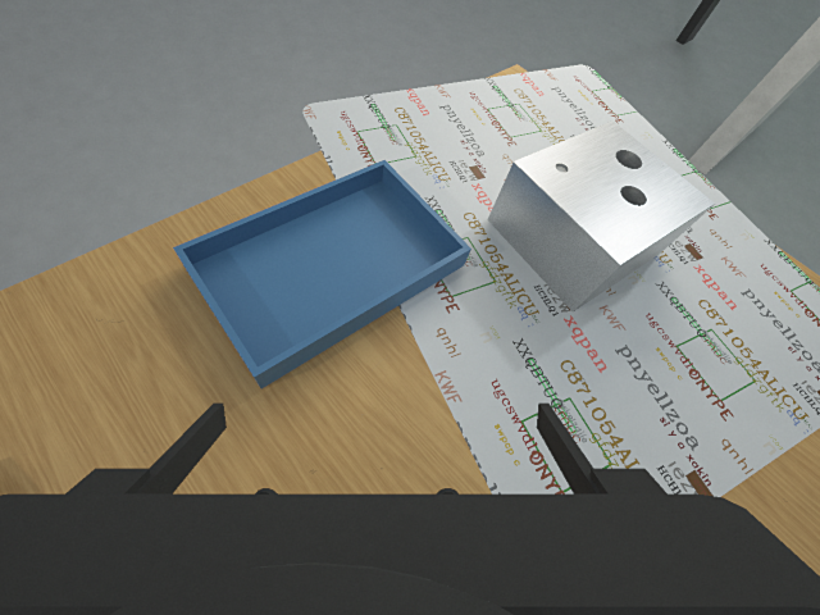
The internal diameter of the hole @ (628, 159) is 1.0 inches.
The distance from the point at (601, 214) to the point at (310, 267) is 9.7 inches.
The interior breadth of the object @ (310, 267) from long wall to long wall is 4.7 inches.
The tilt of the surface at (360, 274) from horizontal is 0°.
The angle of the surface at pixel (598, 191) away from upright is 90°.
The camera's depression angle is 59°.
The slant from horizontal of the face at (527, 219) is 90°.
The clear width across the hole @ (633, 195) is 0.9 inches.
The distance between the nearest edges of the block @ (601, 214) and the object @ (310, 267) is 2.3 inches.
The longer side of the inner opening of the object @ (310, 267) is 7.7 inches.
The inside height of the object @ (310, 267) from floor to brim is 0.8 inches.
